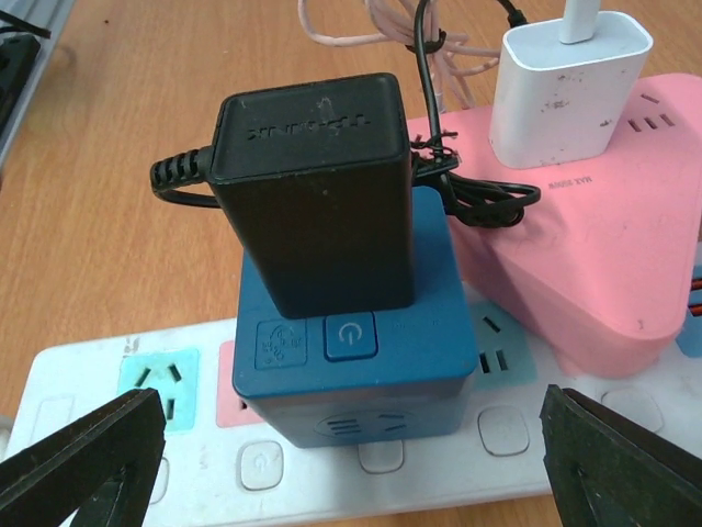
Between the point at (383, 450) and the blue plug at (351, 362), the one that comes first in depth is the blue plug at (351, 362).
In camera coordinates, the point at (528, 124) has a depth of 15 centimeters.
A straight line from the blue plug at (351, 362) to the point at (528, 124) would be 11 centimeters long.
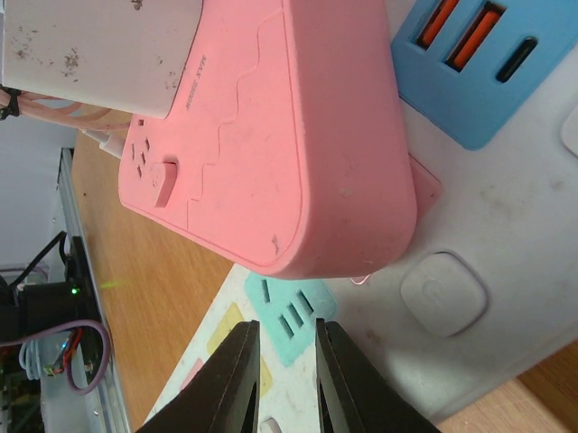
Between the plug at (307, 135) and the point at (184, 201), the one that comes first in depth is the plug at (307, 135).
In camera coordinates, the point at (168, 253) has a depth of 26 centimeters.
A straight line from the plug at (307, 135) to the point at (247, 184) would be 2 centimeters long.
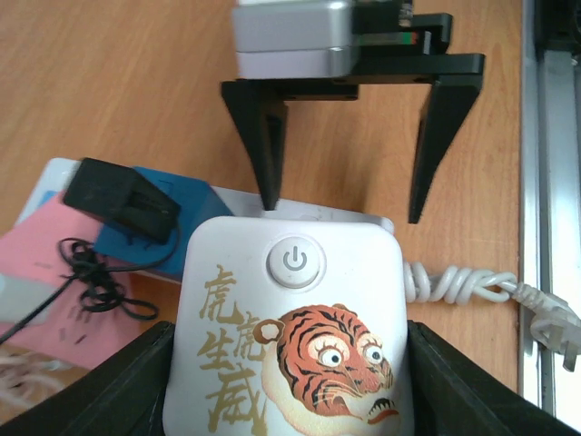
Between the point at (73, 249) and the white tiger-printed plug at (292, 300), the one that comes first in depth is the white tiger-printed plug at (292, 300).
In camera coordinates, the point at (15, 43) has a depth of 42 centimeters.
A straight line from the point at (43, 104) to the white tiger-printed plug at (292, 300) would be 42 centimeters long.
